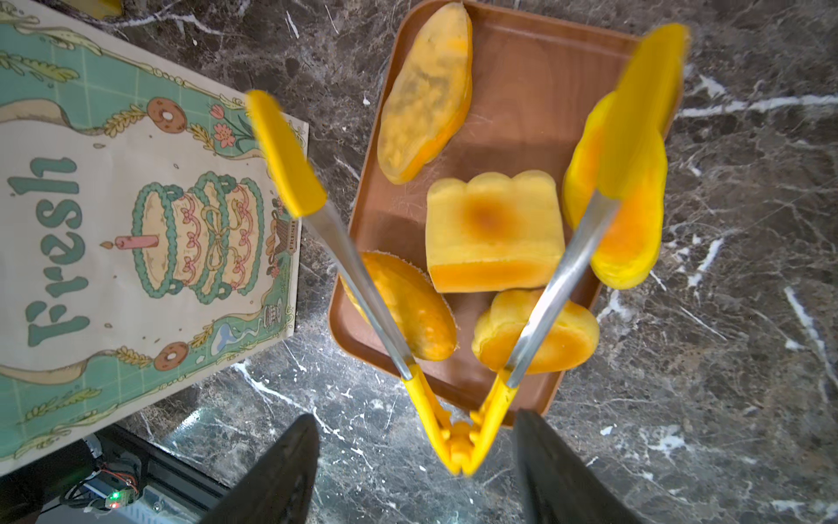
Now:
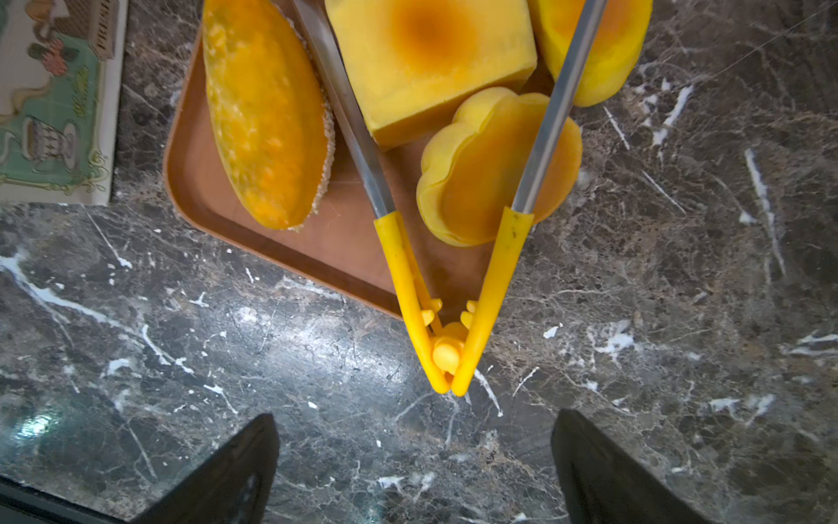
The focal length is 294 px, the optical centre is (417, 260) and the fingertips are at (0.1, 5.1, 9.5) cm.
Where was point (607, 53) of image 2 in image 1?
[626, 265]
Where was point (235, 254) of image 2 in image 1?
[368, 366]
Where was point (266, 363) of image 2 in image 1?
[390, 436]
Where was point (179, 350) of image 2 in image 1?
[335, 424]
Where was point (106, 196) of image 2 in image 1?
[292, 329]
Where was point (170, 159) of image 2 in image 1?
[331, 310]
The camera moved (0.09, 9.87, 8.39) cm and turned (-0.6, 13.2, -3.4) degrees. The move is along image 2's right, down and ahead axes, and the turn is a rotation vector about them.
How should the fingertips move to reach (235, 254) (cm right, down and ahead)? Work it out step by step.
In image 1: (368, 366)
Lens distortion: small, but non-square pixels can throw off triangulation
Estimated depth ~ 20.7 cm
Right of the camera = (x - centre x) * depth / focal length = (235 - 417) * 20.7 / 294 = -12.8 cm
Down from the camera = (y - centre y) * depth / focal length = (254 - 260) * 20.7 / 294 = -0.4 cm
Offset = (right, down, depth) - fingertips = (-12.8, -0.4, 20.7) - (0.1, 5.1, 9.5) = (-12.9, -5.5, 11.2) cm
Between the fingers? no
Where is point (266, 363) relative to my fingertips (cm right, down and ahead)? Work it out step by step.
In image 1: (390, 436)
Lens distortion: small, but non-square pixels can throw off triangulation
Estimated depth ~ 21.6 cm
Right of the camera ~ -11.1 cm
Down from the camera ~ 7.1 cm
Offset = (right, down, depth) - fingertips = (-11.1, 7.1, 21.6) - (0.1, 5.1, 9.5) = (-11.2, 2.0, 12.1) cm
Between the fingers? no
